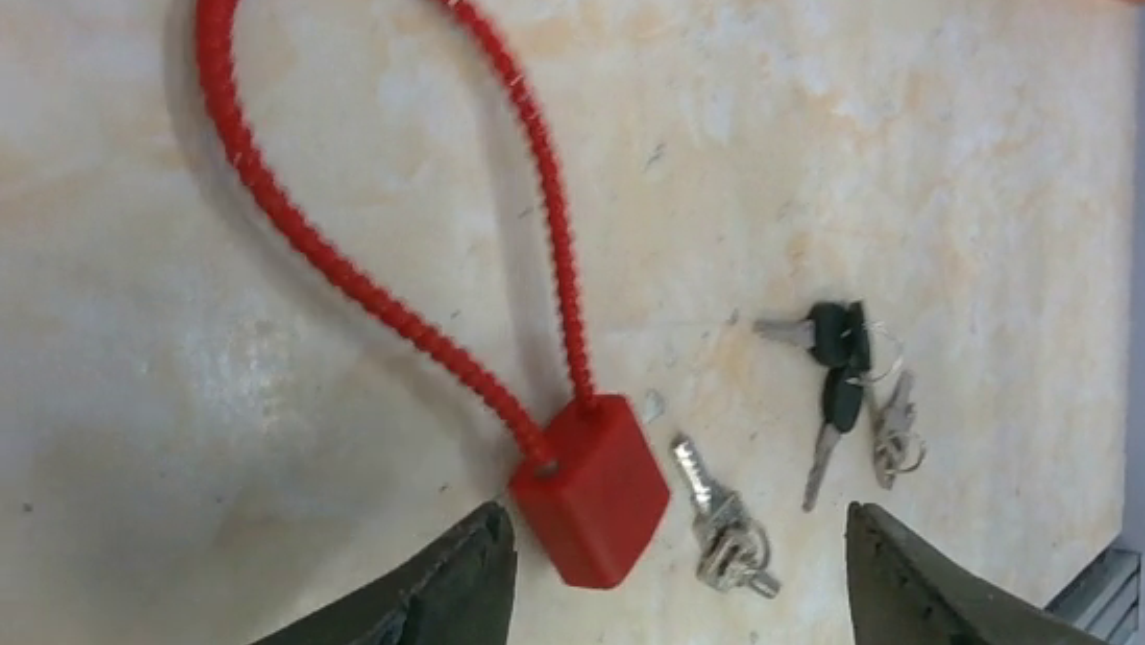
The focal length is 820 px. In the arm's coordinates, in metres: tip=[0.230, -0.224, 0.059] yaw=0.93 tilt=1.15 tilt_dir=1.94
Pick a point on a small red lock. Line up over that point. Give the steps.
Small red lock: pixel (595, 512)
Where the gripper would land: (574, 515)
Gap right in the picture ≈ 0.006 m
Gap up in the picture ≈ 0.001 m
Picture right, in the arm's axes = (cos(yaw), sin(yaw)) = (cos(0.93), sin(0.93)) = (0.598, 0.802)
Picture up, in the arm's axes = (-sin(yaw), cos(yaw)) = (-0.802, 0.598)
Move = gap right × picture right + gap up × picture up = 0.006 × (0.598, 0.802) + 0.001 × (-0.802, 0.598) = (0.003, 0.005) m
Target = tip + move = (0.230, -0.224) + (0.003, 0.005) = (0.233, -0.219) m
Distance to move = √(0.003² + 0.005²) = 0.006 m
Lined up to begin with (within 0.02 m)? 0.006 < 0.02, so yes
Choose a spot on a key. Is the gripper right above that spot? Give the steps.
Key: pixel (841, 397)
Where the gripper would land: (574, 515)
Gap right in the picture ≈ 0.138 m
Gap up in the picture ≈ 0.029 m
Picture right, in the arm's axes = (cos(yaw), sin(yaw)) = (cos(0.93), sin(0.93)) = (0.598, 0.802)
Picture up, in the arm's axes = (-sin(yaw), cos(yaw)) = (-0.802, 0.598)
Move = gap right × picture right + gap up × picture up = 0.138 × (0.598, 0.802) + 0.029 × (-0.802, 0.598) = (0.059, 0.128) m
Target = tip + move = (0.230, -0.224) + (0.059, 0.128) = (0.289, -0.096) m
Distance to move = √(0.059² + 0.128²) = 0.141 m
Lined up (within 0.02 m)? 0.141 ≥ 0.02, so no
